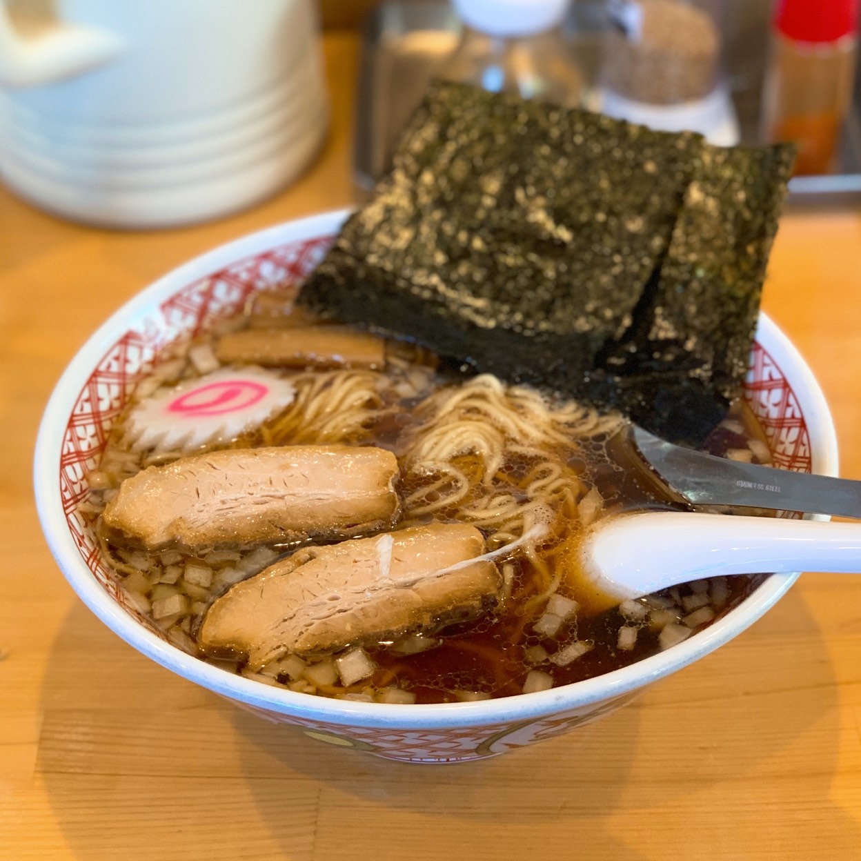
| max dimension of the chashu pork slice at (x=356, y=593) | 8 cm |
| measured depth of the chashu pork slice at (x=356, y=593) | 34 cm |
